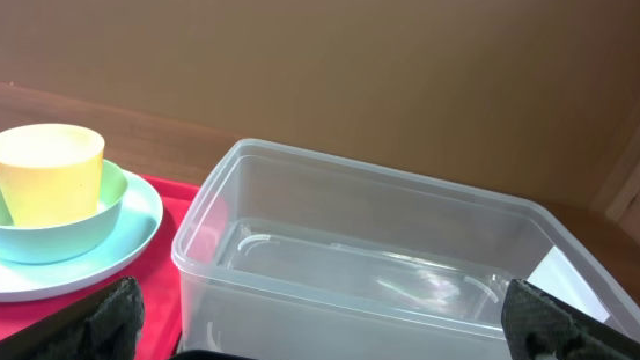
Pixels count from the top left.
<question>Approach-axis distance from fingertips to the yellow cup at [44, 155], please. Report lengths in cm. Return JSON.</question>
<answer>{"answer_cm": 19.3}</answer>
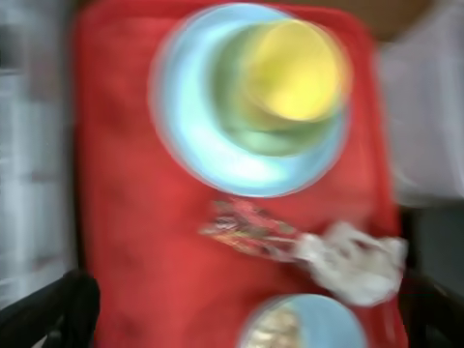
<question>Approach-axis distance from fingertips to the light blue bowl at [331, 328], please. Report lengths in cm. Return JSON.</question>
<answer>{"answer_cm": 13.9}</answer>
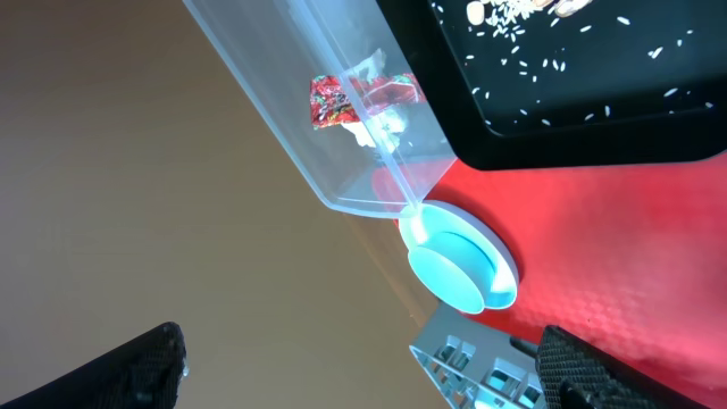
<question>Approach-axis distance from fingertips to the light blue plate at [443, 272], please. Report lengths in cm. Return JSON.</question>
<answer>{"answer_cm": 30.9}</answer>
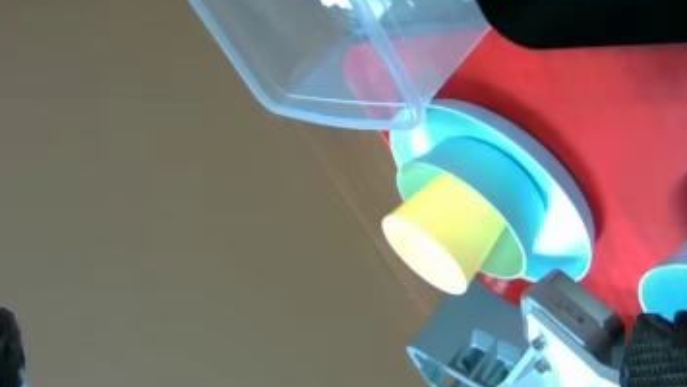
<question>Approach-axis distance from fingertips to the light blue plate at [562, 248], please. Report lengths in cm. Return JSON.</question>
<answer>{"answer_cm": 30.9}</answer>
